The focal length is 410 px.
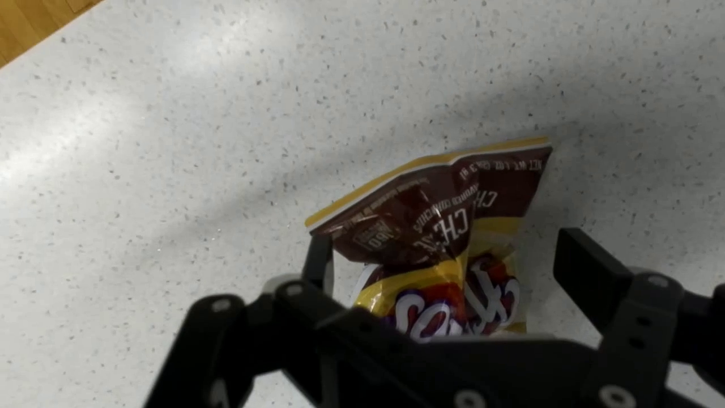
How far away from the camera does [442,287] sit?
0.205m

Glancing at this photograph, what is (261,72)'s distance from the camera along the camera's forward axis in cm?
21.9

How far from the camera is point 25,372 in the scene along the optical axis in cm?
28.1

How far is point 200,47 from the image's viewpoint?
21.7 cm

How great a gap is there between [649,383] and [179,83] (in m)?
0.232

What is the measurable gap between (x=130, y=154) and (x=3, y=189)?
83mm

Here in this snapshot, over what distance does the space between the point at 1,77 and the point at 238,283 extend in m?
0.171

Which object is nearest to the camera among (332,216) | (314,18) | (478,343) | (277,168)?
(478,343)

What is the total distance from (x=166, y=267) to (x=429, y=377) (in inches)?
8.80

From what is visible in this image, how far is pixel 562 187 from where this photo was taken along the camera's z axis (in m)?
0.230

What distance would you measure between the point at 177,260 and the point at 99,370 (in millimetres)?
103

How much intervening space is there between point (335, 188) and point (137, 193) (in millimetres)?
116

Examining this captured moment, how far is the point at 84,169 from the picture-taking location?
23.8 cm

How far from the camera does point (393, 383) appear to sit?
76 millimetres

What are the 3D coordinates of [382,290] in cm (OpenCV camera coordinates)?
(0.8, 4.5, 20.5)

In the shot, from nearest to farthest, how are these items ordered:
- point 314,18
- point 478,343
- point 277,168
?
point 478,343, point 314,18, point 277,168

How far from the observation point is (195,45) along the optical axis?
0.216 metres

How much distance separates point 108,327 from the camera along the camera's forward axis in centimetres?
26.8

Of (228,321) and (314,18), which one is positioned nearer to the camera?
(228,321)

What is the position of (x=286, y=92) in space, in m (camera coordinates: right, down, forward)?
(-0.042, -0.057, 0.221)

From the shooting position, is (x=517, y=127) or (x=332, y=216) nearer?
(x=332, y=216)

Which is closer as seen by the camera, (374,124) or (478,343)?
(478,343)

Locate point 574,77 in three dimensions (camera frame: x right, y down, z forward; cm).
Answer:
(10.7, -6.3, 21.3)
